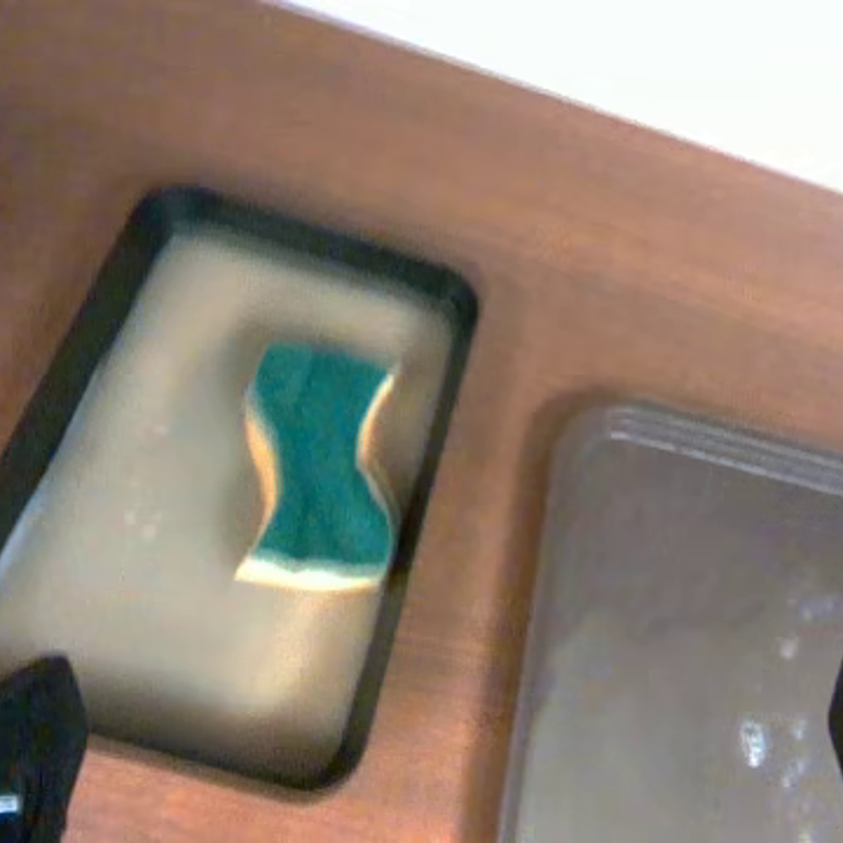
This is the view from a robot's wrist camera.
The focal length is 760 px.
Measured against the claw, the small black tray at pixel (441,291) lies left.
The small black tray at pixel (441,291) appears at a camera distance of 43cm.
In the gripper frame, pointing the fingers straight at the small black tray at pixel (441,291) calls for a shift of 1cm left and 5cm down.
